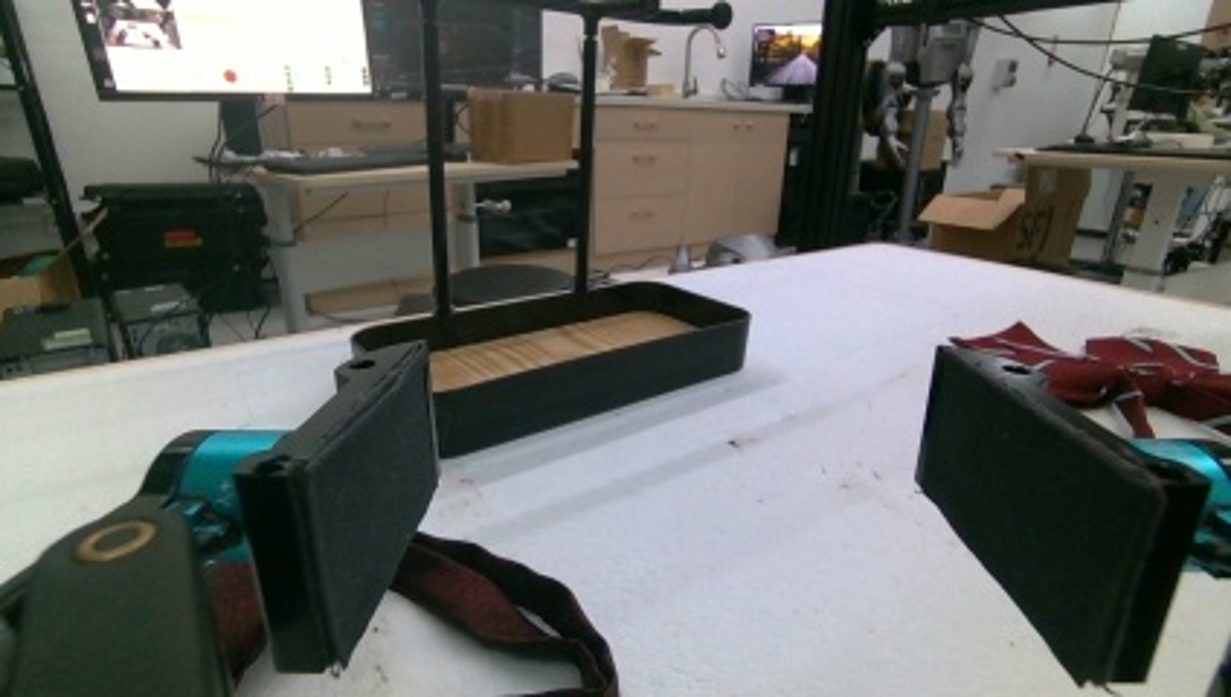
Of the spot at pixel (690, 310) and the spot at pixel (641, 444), the spot at pixel (641, 444) is lower.
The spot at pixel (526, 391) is two centimetres above the table.
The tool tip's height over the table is nine centimetres.
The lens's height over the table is thirteen centimetres.
